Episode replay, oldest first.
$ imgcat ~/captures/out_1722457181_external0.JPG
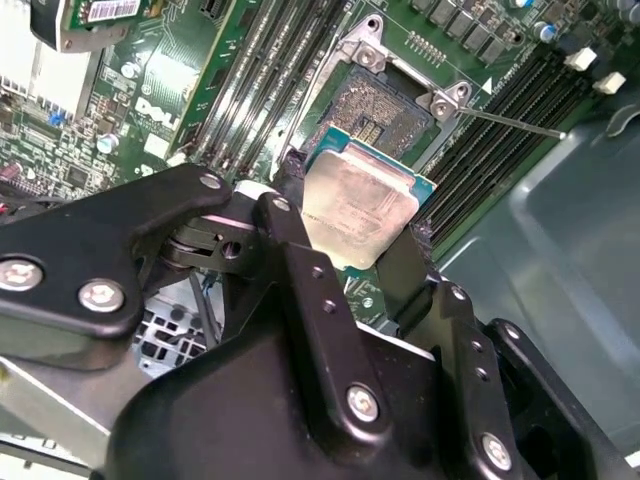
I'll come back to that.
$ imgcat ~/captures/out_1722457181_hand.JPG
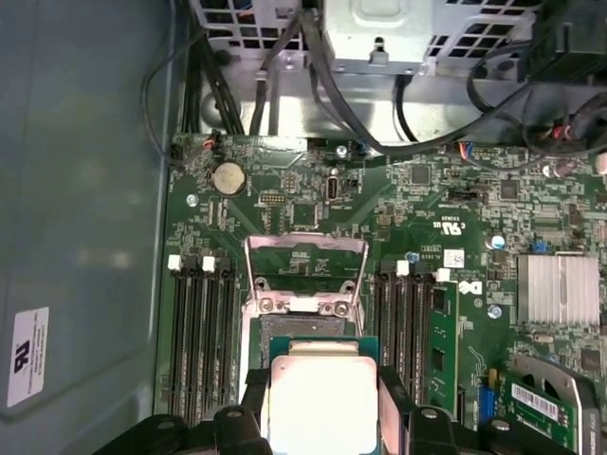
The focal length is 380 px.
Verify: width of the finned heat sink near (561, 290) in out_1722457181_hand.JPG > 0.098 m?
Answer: No.
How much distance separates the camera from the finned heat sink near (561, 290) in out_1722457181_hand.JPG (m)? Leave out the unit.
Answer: 0.225
